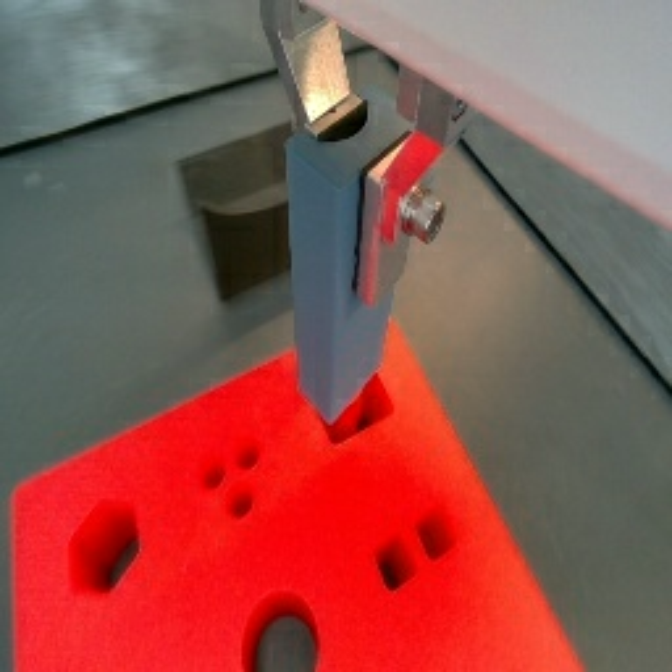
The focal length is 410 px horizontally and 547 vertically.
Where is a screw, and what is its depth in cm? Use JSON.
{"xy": [421, 213], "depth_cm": 11.2}
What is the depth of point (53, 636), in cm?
18.4
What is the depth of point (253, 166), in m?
0.38
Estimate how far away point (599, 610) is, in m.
0.24
